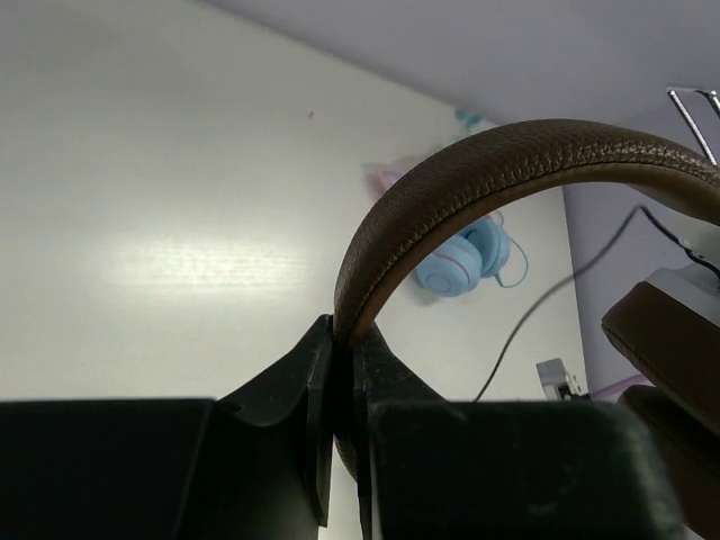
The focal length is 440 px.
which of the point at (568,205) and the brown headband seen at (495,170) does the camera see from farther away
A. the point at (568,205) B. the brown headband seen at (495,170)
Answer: A. the point at (568,205)
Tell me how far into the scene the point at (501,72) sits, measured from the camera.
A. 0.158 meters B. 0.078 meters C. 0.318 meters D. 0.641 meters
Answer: D. 0.641 meters
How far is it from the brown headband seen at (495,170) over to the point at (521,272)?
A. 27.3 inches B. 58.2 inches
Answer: A. 27.3 inches
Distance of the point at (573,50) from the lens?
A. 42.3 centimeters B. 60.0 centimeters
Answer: B. 60.0 centimeters
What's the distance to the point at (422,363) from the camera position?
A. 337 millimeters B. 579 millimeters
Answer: B. 579 millimeters
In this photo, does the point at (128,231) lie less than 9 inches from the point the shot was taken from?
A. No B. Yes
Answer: A. No
